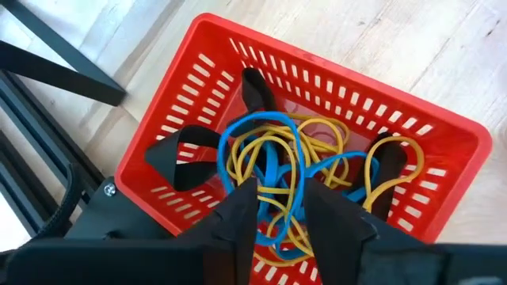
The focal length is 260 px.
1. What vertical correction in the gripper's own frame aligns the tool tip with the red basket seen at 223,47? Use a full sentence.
The gripper's vertical error to the red basket seen at 223,47, expressed in its own frame, is 5.8 cm up.
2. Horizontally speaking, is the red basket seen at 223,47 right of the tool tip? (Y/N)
N.
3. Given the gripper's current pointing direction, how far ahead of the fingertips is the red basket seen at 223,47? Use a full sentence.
The axial distance from the jaws to the red basket seen at 223,47 is 7.5 cm.
